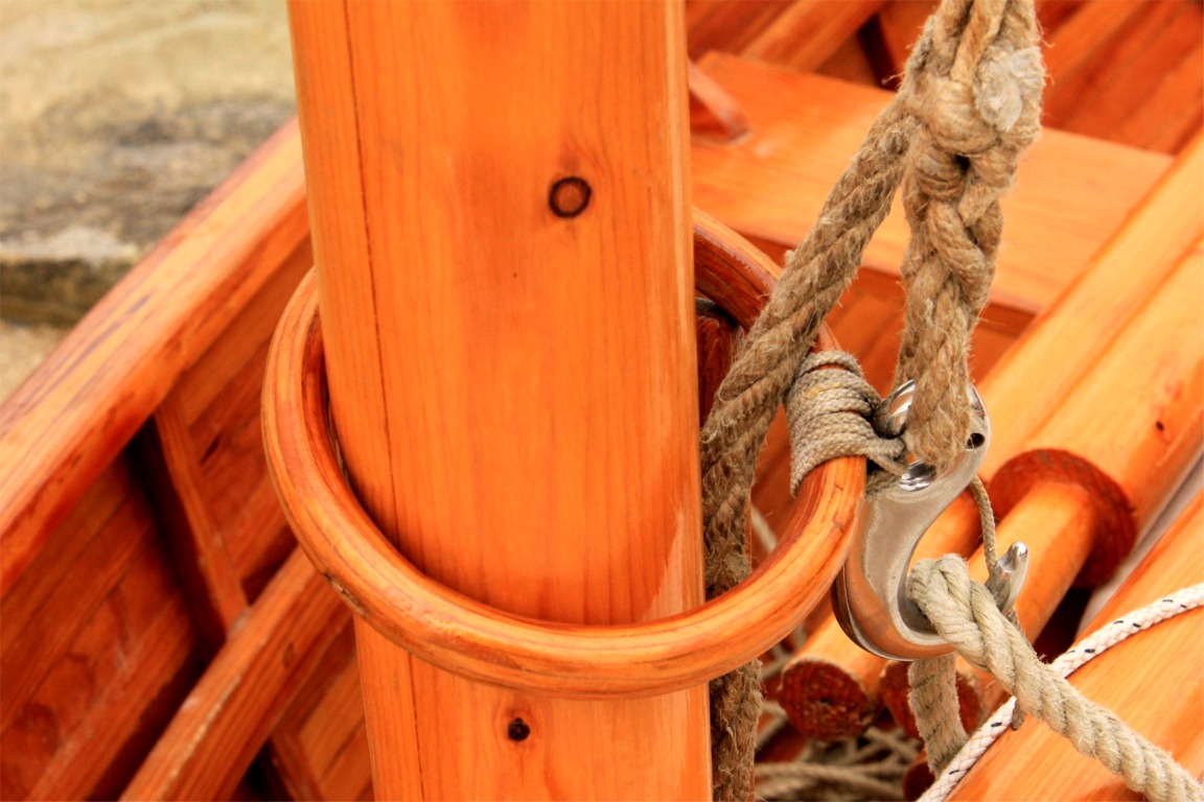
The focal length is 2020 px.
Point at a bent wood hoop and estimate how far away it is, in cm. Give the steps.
Location: (519, 635)
Edge pixels: (283, 500), (832, 578)
Size in the image = √((832 - 283)² + (578 - 500)²) = 555 px
Actual size ≈ 14.5 cm
Distance from the camera = focal length · actual size / size in the image = 2020 · 14.5 / 555 = 52.8 cm
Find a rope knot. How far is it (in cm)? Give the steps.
Location: (839, 420)
Edge pixels: (801, 364), (884, 484)
Size in the image = √((884 - 801)² + (484 - 364)²) = 146 px
Actual size ≈ 4.0 cm
Distance from the camera = focal length · actual size / size in the image = 2020 · 4.0 / 146 = 55.3 cm
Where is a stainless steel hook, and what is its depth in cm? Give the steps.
Location: (897, 542)
Edge pixels: (876, 653), (969, 388)
Size in the image = √((969 - 876)² + (653 - 388)²) = 281 px
Actual size ≈ 8.2 cm
Distance from the camera = focal length · actual size / size in the image = 2020 · 8.2 / 281 = 58.9 cm
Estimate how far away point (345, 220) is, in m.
0.519
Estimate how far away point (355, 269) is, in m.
0.524
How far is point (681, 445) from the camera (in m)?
0.567
